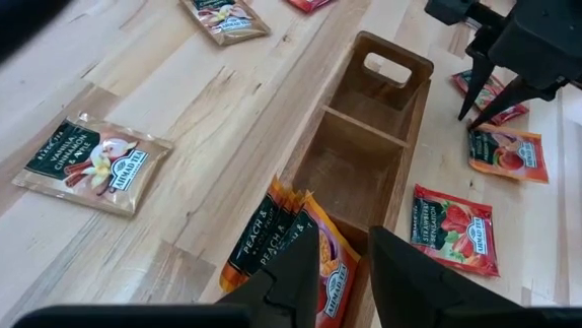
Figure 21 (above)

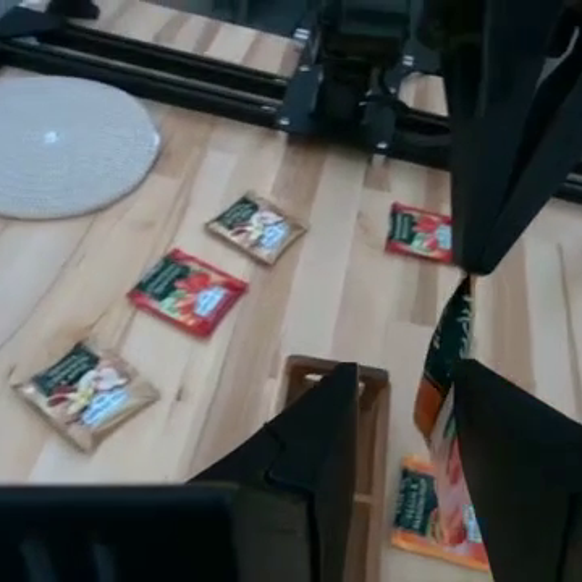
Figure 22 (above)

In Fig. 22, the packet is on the left.
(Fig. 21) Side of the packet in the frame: left.
